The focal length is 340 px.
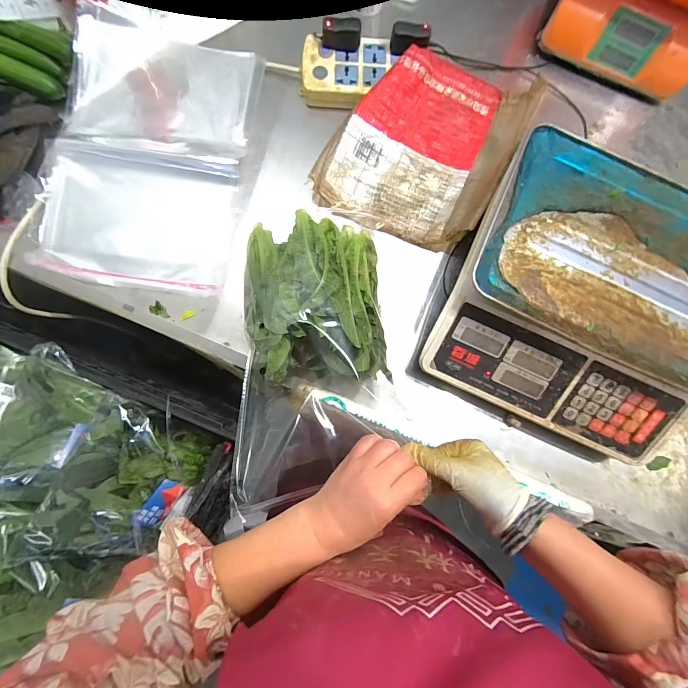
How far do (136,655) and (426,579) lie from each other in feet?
0.721

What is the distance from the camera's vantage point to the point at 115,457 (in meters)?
0.391

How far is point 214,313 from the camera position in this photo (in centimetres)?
47.6

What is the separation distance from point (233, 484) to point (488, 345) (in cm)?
33.9

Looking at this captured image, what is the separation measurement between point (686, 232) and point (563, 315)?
0.195m

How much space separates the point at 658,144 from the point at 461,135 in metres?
0.331

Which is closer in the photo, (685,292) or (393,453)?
(393,453)

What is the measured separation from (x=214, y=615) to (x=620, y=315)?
0.501 metres

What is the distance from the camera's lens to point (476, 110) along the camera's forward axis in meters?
0.514

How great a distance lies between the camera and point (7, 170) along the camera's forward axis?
464 millimetres

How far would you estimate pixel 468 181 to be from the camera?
0.500 metres

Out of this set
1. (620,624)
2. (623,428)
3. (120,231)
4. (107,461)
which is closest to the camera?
(620,624)

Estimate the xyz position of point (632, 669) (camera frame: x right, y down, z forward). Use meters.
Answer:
(0.210, 0.237, 0.249)

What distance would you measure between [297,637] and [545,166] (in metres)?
0.523

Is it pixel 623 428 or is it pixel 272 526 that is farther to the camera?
pixel 623 428

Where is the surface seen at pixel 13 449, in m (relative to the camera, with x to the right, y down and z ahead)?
(-0.389, 0.125, 0.402)

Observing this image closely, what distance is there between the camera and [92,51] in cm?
47.9

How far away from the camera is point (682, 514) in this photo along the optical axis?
46.9 cm

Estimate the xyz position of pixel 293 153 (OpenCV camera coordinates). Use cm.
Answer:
(-7.7, -29.4, 52.6)

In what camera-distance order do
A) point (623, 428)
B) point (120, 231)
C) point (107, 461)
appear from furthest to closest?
point (120, 231), point (623, 428), point (107, 461)

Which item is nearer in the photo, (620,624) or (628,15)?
(620,624)

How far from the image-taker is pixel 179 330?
45.0 centimetres

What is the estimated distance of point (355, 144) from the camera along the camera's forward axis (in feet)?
1.620
